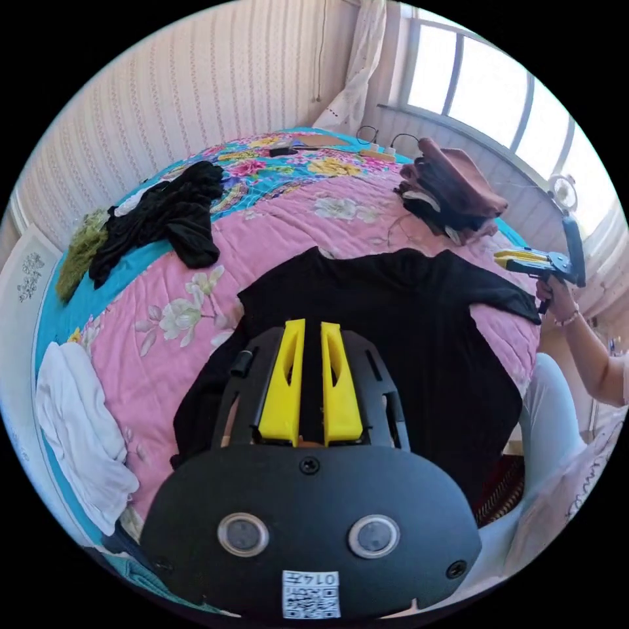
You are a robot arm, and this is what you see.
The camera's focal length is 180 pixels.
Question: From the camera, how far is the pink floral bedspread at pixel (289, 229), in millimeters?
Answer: 396 mm, roughly.

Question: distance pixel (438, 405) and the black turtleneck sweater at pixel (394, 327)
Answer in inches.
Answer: roughly 5.8 in

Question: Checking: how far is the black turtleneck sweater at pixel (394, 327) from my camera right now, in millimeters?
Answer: Roughly 295 mm from the viewpoint.

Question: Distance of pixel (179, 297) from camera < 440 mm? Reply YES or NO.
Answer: YES

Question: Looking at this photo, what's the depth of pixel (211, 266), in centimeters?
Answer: About 34.2 cm from the camera.

